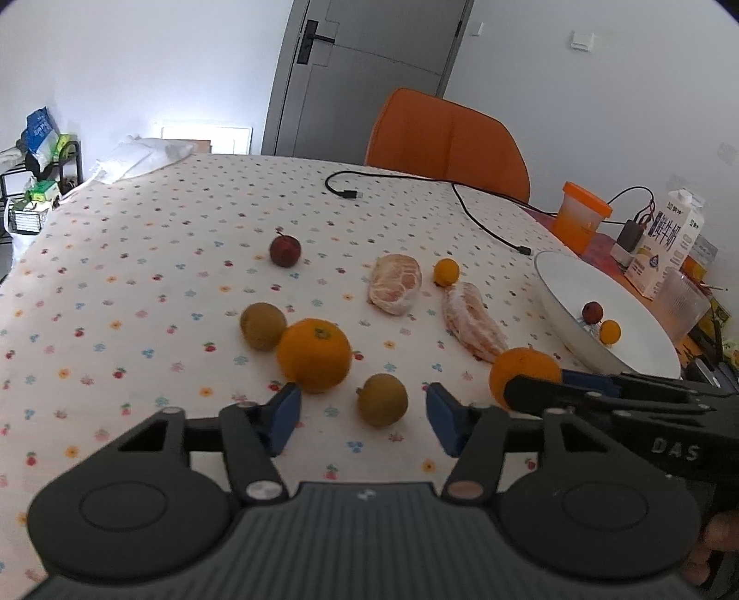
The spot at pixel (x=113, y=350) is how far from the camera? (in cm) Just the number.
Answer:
15.7
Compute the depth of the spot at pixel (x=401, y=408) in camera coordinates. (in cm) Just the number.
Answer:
16.5
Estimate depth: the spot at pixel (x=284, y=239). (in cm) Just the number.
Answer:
25.5
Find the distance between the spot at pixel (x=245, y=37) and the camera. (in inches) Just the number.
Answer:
44.5
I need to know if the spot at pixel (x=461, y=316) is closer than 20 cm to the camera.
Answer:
no
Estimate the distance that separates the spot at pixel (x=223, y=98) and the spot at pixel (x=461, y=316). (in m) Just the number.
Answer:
1.638
